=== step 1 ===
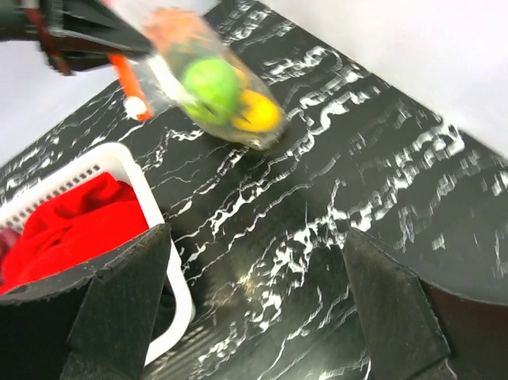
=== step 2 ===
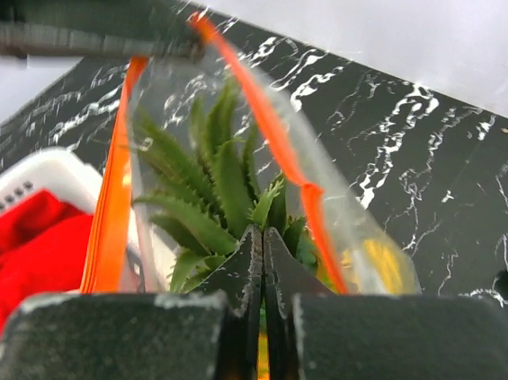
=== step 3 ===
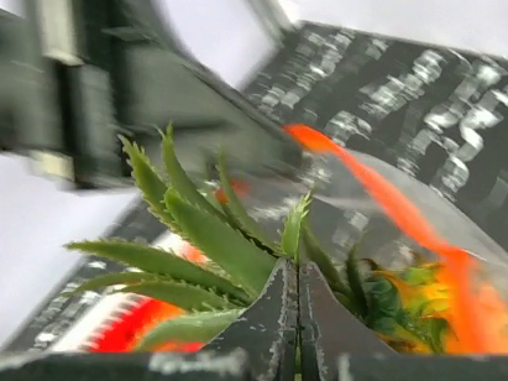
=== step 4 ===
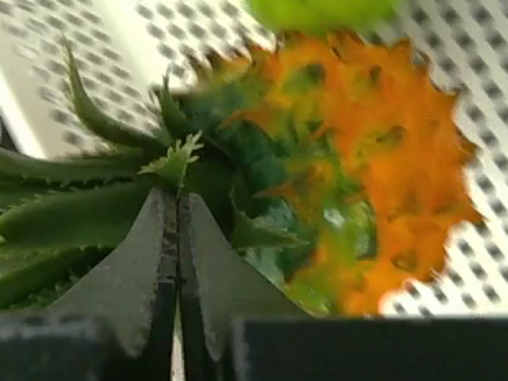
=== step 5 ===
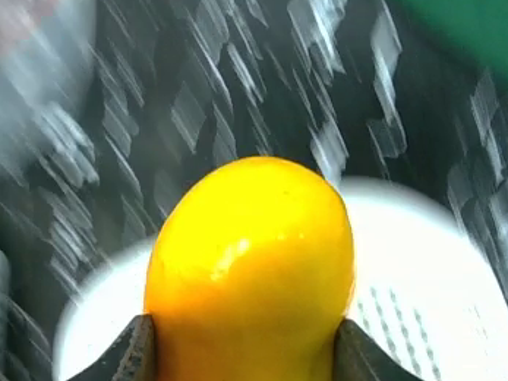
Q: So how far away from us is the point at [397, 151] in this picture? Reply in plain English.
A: Close to 35.6 cm.
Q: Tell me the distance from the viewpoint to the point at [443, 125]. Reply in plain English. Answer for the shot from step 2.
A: 40.4 cm.
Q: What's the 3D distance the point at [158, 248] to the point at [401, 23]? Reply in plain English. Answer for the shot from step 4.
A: They're about 20.9 cm apart.
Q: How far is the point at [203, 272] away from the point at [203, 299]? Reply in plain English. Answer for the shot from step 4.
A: The distance is about 1.0 cm.
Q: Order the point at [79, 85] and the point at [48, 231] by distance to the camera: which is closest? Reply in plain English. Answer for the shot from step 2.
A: The point at [48, 231], by the look of it.
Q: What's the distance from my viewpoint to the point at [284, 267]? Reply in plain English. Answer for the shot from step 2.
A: It's roughly 9.7 cm from the lens.
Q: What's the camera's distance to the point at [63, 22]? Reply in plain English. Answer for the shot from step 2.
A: About 13.8 cm.
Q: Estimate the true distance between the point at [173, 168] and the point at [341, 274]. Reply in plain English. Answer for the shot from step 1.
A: Just about 29.2 cm.
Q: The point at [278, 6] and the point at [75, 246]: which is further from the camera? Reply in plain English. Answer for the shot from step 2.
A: Probably the point at [278, 6].
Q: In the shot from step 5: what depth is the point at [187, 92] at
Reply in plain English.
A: About 38.6 cm.
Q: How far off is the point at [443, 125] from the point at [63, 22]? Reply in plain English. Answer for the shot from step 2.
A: They're about 40.0 cm apart.
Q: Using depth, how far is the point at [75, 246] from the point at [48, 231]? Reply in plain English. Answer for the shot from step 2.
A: They're about 3.6 cm apart.
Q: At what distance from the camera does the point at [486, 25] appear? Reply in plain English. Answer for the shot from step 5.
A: I'd say 33.5 cm.
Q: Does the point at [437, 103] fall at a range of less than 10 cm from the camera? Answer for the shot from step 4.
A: nope
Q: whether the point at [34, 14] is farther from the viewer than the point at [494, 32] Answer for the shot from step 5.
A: yep
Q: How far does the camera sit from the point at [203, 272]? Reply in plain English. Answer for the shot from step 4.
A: That's 9.6 cm.
